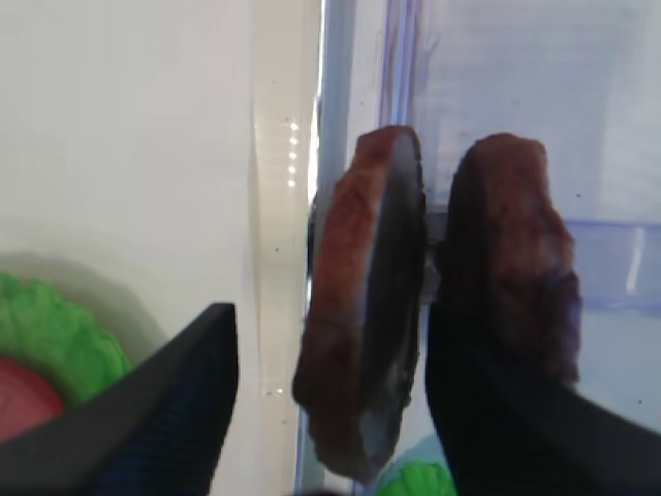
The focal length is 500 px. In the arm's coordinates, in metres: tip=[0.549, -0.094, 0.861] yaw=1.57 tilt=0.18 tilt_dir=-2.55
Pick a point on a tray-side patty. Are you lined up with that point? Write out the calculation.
Tray-side patty: pixel (362, 309)
Spot straight below the gripper: (331, 335)
Error right in the picture ~ 0.008 m
Error up in the picture ~ 0.015 m
Picture right, in the arm's axes = (cos(yaw), sin(yaw)) = (cos(1.57), sin(1.57)) = (0.001, 1.000)
Picture up, in the arm's axes = (-sin(yaw), cos(yaw)) = (-1.000, 0.001)
Move = error right * picture right + error up * picture up = 0.008 * (0.001, 1.000) + 0.015 * (-1.000, 0.001) = (-0.015, 0.008) m
New position = tip + move = (0.549, -0.094) + (-0.015, 0.008) = (0.534, -0.086) m
Distance to move = sqrt((-0.015)**2 + 0.008**2) = 0.017 m
Lined up (within 0.02 m)? 0.017 < 0.02, so yes
